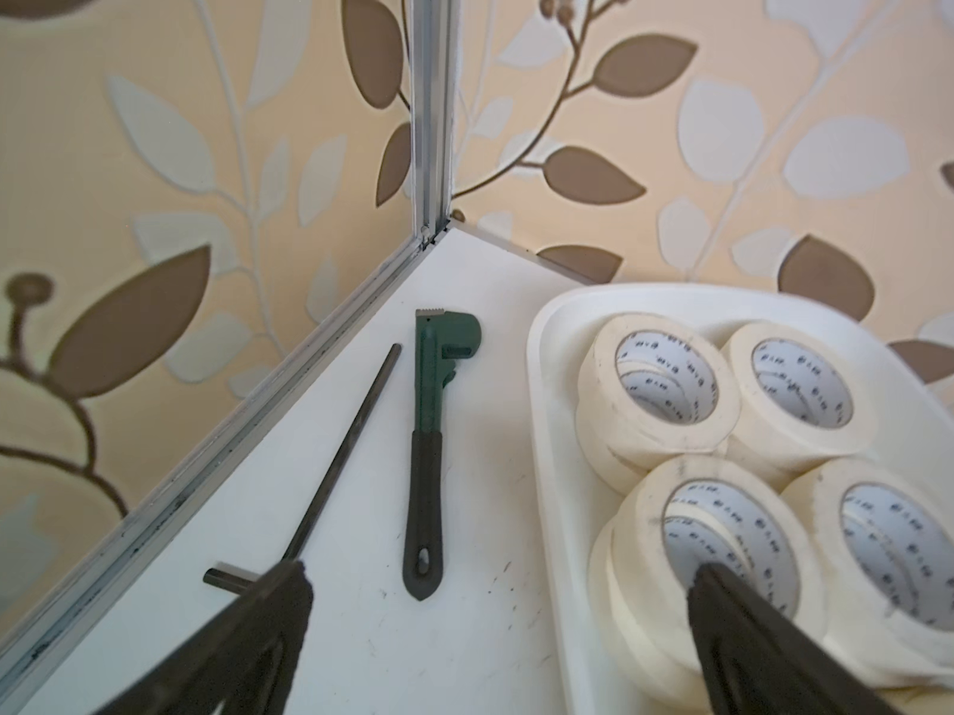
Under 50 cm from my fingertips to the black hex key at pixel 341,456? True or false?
True.
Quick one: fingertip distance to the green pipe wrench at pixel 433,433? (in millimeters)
Approximately 218 mm.
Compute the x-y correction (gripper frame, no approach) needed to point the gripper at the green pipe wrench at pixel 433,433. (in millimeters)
52 mm to the left; 101 mm down.
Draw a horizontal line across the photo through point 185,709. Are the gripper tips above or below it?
Above.
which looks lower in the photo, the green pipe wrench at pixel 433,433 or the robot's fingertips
The robot's fingertips.
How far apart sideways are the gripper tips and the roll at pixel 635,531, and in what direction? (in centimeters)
8 cm to the right.
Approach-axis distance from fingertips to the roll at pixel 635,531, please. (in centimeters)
Approximately 10 cm.
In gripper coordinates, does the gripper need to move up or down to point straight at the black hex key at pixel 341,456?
Down.
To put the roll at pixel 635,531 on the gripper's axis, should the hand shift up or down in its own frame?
Down.
